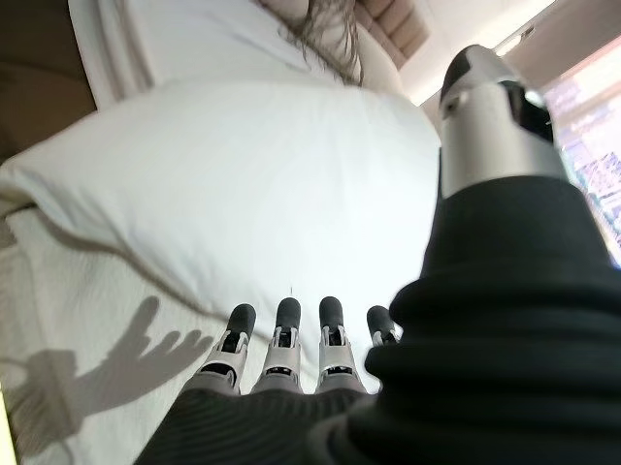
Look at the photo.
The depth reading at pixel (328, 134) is five hundred fifty-eight millimetres.
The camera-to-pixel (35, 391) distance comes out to two hundred eighty-six millimetres.
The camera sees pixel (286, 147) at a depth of four hundred fifty-two millimetres.
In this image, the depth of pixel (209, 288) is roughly three hundred twenty-two millimetres.
